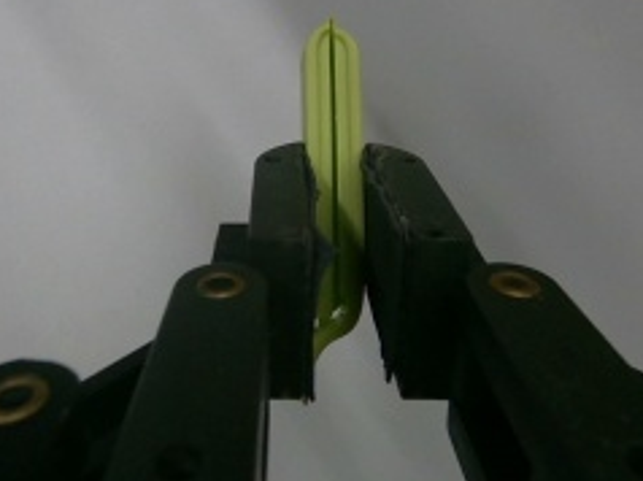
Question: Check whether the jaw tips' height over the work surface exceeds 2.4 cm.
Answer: Yes

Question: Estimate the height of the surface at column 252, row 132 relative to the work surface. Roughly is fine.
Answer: Relative to the work surface, the height of the surface at column 252, row 132 is 0 cm.

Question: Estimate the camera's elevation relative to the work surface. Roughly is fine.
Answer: The camera is 15 cm above the work surface.

